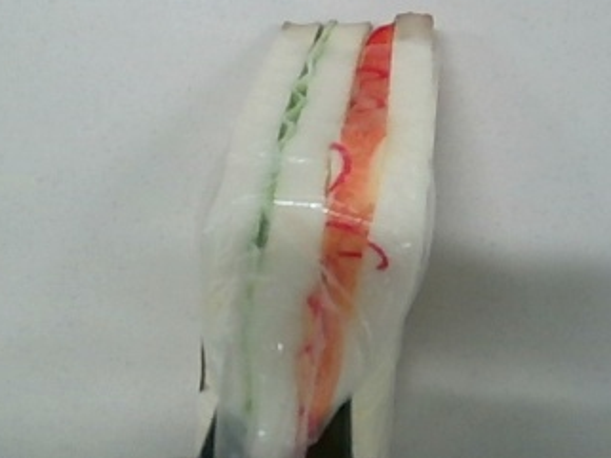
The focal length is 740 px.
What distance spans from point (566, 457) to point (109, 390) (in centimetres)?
14.9

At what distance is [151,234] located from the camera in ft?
0.773

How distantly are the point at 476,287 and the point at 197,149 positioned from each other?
9.7 centimetres

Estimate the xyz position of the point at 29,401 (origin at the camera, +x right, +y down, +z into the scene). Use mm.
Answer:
(-90, 56, 249)

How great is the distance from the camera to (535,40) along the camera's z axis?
215 mm

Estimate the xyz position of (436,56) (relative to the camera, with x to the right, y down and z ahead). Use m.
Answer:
(0.040, -0.052, 0.218)

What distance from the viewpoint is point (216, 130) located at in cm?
22.8

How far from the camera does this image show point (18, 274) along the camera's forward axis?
24.2cm

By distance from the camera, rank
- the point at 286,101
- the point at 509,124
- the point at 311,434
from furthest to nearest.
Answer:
the point at 509,124, the point at 286,101, the point at 311,434

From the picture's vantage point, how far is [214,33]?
0.731ft

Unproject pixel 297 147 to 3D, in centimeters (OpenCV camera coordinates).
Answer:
(-0.1, -1.7, 15.0)

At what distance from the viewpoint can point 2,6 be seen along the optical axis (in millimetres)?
228

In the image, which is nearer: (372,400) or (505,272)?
(372,400)

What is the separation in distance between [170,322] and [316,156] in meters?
0.111

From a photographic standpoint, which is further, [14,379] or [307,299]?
[14,379]

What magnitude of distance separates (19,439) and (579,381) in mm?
183

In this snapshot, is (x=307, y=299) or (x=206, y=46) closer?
(x=307, y=299)

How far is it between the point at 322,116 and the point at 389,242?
0.119 feet

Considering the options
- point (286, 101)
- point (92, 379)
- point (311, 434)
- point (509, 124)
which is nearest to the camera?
point (311, 434)

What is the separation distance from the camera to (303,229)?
0.447 feet

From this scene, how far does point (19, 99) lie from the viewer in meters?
0.232

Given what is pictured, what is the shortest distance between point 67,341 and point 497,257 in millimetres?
140

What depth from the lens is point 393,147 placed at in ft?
0.492
